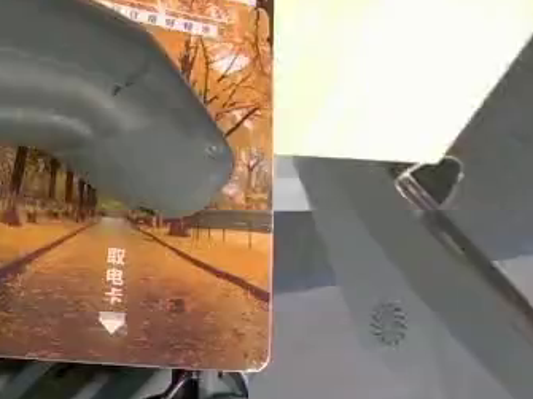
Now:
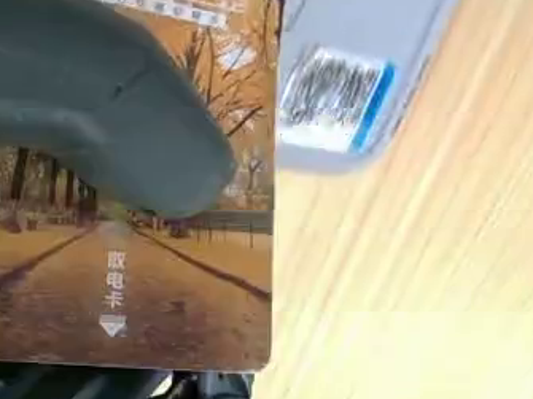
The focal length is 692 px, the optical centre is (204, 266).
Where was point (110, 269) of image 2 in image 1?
moved
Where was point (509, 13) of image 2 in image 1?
out of view
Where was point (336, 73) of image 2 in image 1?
out of view
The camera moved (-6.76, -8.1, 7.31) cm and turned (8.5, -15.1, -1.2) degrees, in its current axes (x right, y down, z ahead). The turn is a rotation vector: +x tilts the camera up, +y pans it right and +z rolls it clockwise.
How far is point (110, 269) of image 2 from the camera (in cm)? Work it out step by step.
Match in image 1: it moved, so can't triangulate
Depth ≈ 11.5 cm
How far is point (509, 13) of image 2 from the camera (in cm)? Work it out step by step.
Match in image 1: out of view, so can't triangulate
Depth ≈ 17.4 cm
